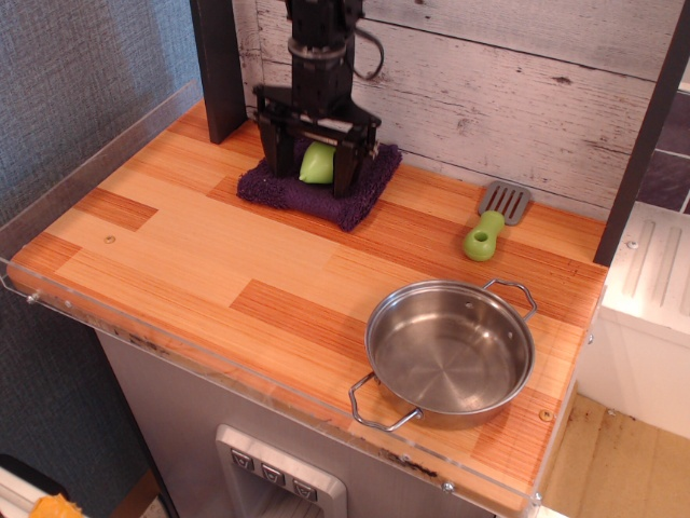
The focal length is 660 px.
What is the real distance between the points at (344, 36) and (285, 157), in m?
0.110
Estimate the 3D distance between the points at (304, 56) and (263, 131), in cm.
7.9
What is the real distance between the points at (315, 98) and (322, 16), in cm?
5.8
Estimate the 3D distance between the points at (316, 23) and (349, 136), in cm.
8.3
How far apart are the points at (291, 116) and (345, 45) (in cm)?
7.4
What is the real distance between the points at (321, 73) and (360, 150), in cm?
6.3
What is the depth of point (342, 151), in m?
0.473
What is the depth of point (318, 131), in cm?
48.4
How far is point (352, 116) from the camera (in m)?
0.467
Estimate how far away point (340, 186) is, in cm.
49.4
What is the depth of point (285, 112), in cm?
50.1
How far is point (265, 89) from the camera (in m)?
0.490
